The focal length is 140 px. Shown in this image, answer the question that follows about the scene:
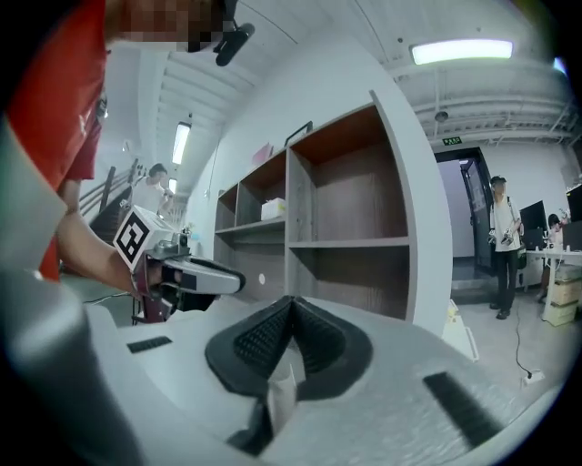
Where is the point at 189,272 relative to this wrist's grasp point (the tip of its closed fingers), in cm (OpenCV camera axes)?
(-11.5, -0.3, 3.0)

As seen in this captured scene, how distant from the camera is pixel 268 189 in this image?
628mm

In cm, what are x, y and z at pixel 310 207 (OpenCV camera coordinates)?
(5.6, -7.0, 41.2)

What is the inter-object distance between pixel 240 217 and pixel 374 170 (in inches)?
20.23

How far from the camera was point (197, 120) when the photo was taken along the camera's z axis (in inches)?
63.67

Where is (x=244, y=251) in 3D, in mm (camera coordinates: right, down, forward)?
(-272, 123, 746)

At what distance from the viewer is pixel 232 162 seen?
1.094 metres

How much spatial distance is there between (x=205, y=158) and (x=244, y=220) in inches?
107.50

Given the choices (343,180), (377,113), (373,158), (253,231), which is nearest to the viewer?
(377,113)

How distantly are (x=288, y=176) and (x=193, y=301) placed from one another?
34.2 centimetres

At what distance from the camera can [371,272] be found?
0.305 meters

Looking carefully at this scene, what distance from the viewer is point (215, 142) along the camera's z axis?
190.1 cm

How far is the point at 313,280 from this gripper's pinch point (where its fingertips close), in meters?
0.311

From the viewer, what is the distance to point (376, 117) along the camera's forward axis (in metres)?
0.225

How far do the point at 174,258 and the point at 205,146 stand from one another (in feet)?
10.256

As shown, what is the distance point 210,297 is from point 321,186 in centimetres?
41.5

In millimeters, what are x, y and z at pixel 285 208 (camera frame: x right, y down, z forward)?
(-20, -59, 376)

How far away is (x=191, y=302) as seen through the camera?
161mm

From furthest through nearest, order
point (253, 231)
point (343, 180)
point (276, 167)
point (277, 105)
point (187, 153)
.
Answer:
point (187, 153)
point (277, 105)
point (253, 231)
point (276, 167)
point (343, 180)

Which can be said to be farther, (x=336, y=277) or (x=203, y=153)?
(x=203, y=153)

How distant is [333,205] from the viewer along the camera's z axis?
0.397 metres

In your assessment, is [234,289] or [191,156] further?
[191,156]

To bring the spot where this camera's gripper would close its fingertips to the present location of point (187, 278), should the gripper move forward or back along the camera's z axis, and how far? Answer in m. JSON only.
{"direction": "forward", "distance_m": 0.028}

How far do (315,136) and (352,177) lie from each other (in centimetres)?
15.4

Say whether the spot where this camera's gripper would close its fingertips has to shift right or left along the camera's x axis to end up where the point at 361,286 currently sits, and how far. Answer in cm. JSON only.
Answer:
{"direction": "right", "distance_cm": 18.5}

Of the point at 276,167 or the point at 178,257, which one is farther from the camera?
the point at 276,167

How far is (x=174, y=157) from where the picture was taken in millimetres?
1948
